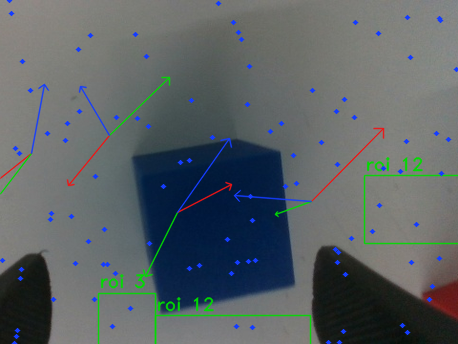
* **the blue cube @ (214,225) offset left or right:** right: 1.2 cm
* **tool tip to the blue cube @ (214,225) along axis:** 3.1 cm
